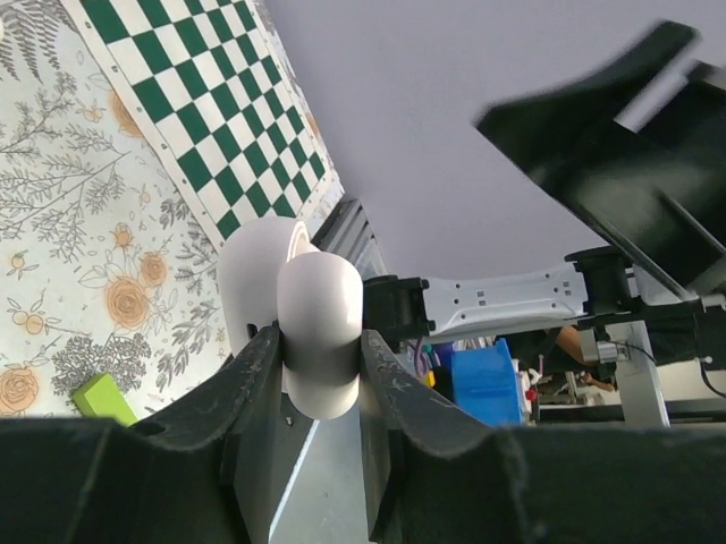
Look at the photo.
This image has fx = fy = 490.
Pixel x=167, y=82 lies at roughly 46.5 centimeters from the camera.
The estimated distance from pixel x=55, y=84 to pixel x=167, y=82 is 12.9 centimeters.
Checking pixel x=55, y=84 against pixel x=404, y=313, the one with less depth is pixel x=55, y=84.
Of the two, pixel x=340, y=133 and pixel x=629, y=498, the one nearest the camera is pixel x=629, y=498.
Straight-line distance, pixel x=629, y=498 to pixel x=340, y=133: 81.5 centimeters.
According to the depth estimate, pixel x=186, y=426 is 7.1 centimeters from the camera.
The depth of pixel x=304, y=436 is 54.9 centimeters.
